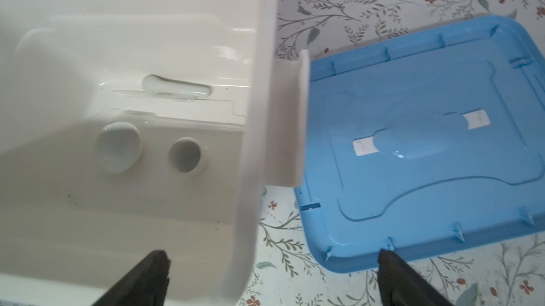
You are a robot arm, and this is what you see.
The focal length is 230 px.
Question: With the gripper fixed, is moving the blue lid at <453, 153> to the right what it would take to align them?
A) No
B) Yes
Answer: A

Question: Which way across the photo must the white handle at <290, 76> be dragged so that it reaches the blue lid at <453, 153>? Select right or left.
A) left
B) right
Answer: B

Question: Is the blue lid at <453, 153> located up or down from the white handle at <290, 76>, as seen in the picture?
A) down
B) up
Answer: A

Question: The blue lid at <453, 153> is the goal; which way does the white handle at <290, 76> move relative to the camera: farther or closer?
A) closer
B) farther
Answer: B

